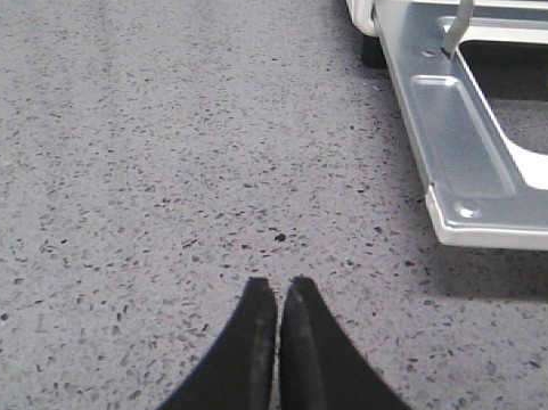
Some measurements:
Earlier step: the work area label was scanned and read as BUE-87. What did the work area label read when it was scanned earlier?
The work area label read BUE-87.
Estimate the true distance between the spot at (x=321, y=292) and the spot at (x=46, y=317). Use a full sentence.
The segment joining the spot at (x=321, y=292) and the spot at (x=46, y=317) has a length of 0.082 m.
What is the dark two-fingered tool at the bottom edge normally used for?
Grasping and holding objects
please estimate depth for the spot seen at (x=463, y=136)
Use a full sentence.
The picture puts the spot seen at (x=463, y=136) at a depth of 0.182 m.
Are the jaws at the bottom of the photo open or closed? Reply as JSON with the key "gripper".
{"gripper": "closed"}
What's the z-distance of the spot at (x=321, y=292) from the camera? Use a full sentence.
The estimated depth of the spot at (x=321, y=292) from the camera is 0.179 m.
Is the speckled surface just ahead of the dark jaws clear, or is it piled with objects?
The speckled surface just ahead of the jaws is clear.
